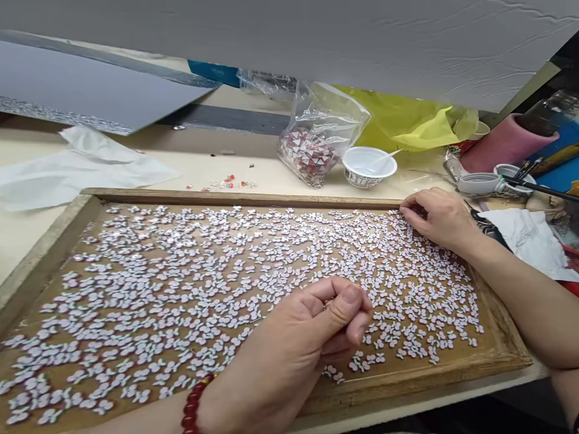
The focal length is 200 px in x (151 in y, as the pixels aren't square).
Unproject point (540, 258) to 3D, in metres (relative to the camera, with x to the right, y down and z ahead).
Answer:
(0.356, 0.081, 0.188)

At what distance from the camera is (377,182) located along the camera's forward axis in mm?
287

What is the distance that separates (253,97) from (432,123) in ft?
1.29

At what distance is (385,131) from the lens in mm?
277

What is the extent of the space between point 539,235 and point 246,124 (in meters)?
0.58

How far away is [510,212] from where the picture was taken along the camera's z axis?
9.02 inches

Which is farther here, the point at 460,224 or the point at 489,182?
the point at 489,182

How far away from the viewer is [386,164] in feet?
0.97

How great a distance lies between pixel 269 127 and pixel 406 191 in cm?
30.3

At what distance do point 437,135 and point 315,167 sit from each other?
17.6cm

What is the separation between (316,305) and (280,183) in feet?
0.77

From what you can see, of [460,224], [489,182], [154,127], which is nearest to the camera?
[460,224]

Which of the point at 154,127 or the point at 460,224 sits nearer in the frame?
the point at 460,224

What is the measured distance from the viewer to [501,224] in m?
0.22

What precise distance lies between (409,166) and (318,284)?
335 millimetres

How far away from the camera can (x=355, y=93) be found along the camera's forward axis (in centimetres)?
31.9

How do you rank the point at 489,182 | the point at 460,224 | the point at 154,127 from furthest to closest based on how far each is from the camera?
the point at 154,127 > the point at 489,182 > the point at 460,224

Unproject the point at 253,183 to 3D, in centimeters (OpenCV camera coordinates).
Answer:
(-4.8, -6.5, 32.6)

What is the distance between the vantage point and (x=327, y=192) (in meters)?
0.31

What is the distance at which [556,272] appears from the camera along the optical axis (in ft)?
0.57

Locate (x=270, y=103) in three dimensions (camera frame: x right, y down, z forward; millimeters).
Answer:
(-33, -319, 457)

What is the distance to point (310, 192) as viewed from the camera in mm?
311
